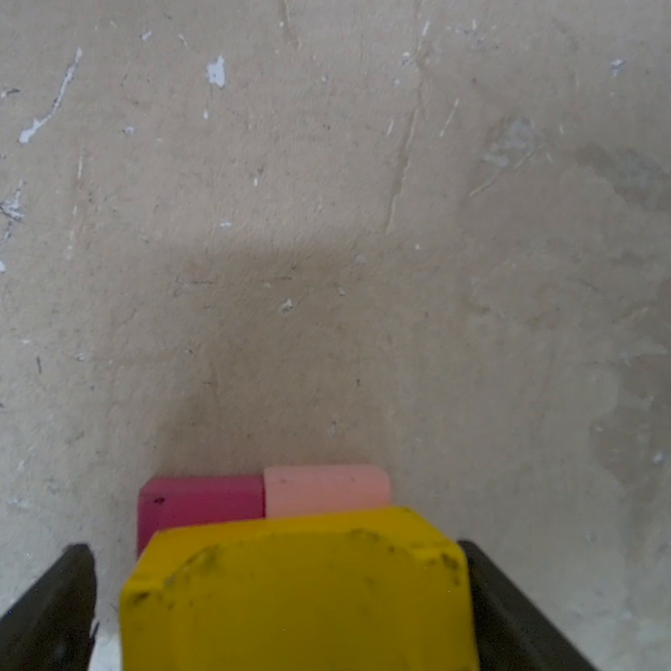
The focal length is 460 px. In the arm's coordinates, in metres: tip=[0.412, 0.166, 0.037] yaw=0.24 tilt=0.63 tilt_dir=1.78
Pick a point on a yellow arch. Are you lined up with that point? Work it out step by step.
Yellow arch: pixel (296, 611)
Spot straight below the gripper: (264, 572)
Error right in the picture ≈ 0.006 m
Error up in the picture ≈ -0.001 m
Picture right, in the arm's axes = (cos(yaw), sin(yaw)) = (cos(0.24), sin(0.24)) = (0.971, 0.238)
Picture up, in the arm's axes = (-sin(yaw), cos(yaw)) = (-0.238, 0.971)
Move = error right × picture right + error up × picture up = 0.006 × (0.971, 0.238) + (-0.001) × (-0.238, 0.971) = (0.006, 0.000) m
Target = tip + move = (0.412, 0.166) + (0.006, 0.000) = (0.418, 0.166) m
Distance to move = √(0.006² + 0.000²) = 0.006 m
Lined up (within 0.02 m)? 0.006 < 0.02, so yes
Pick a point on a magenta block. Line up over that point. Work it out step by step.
Magenta block: pixel (197, 503)
Spot straight below the gripper: (264, 572)
Error right in the picture ≈ -0.015 m
Error up in the picture ≈ 0.011 m
Picture right, in the arm's axes = (cos(yaw), sin(yaw)) = (cos(0.24), sin(0.24)) = (0.971, 0.238)
Picture up, in the arm's axes = (-sin(yaw), cos(yaw)) = (-0.238, 0.971)
Move = error right × picture right + error up × picture up = -0.015 × (0.971, 0.238) + 0.011 × (-0.238, 0.971) = (-0.017, 0.007) m
Target = tip + move = (0.412, 0.166) + (-0.017, 0.007) = (0.395, 0.173) m
Distance to move = √((-0.017)² + 0.007²) = 0.018 m
Lined up already (within 0.02 m)? 0.018 < 0.02, so yes
